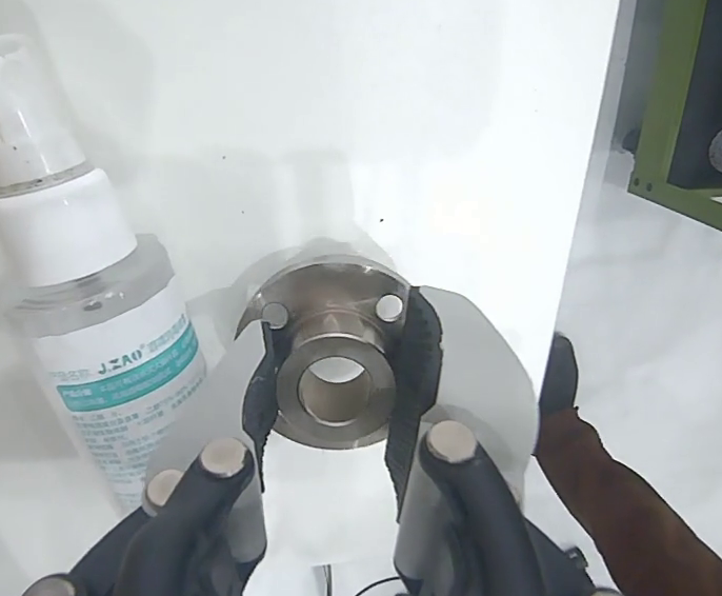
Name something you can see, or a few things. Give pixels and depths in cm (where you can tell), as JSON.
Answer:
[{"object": "metal ring fitting", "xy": [333, 366]}, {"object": "white spray bottle", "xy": [95, 291], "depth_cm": 10.6}]

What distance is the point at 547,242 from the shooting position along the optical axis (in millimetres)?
153

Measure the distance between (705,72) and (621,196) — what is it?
0.787 ft

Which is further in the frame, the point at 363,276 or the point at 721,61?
the point at 721,61

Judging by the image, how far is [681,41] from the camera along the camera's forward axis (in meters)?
0.614

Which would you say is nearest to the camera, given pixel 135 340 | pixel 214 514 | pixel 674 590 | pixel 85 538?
pixel 214 514

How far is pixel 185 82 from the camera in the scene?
0.118m

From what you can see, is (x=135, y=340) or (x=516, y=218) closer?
(x=135, y=340)

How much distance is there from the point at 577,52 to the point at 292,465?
154 millimetres

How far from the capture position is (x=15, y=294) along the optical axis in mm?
133

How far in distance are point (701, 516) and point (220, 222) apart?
158.6cm

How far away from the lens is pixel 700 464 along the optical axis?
1178 millimetres

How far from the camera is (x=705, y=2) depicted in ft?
1.931

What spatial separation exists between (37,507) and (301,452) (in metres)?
0.096

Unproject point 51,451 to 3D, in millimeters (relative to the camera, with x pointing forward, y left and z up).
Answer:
(158, 104, -51)

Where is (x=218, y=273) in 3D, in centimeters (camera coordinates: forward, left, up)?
(14.0, 4.1, 0.6)

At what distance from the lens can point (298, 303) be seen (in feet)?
0.406

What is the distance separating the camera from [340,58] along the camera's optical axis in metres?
0.122
